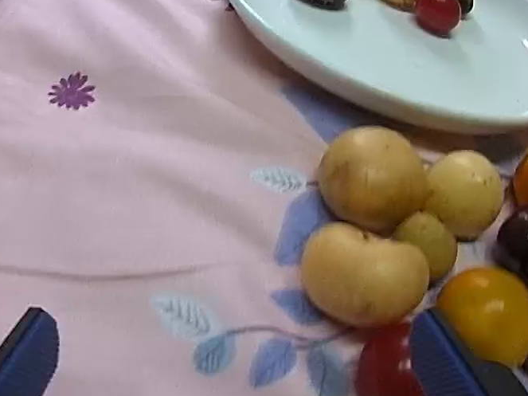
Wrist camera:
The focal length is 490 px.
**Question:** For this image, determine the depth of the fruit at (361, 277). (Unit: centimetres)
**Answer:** Estimated at 15.0 centimetres.

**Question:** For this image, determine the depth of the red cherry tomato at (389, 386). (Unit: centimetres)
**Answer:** Estimated at 13.9 centimetres.

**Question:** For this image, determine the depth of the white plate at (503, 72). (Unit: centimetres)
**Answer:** Estimated at 29.5 centimetres.

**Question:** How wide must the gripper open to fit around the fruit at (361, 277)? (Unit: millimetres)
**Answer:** My estimate is 31 millimetres.

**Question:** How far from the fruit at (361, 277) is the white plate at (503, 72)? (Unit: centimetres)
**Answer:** Just about 23.0 centimetres.

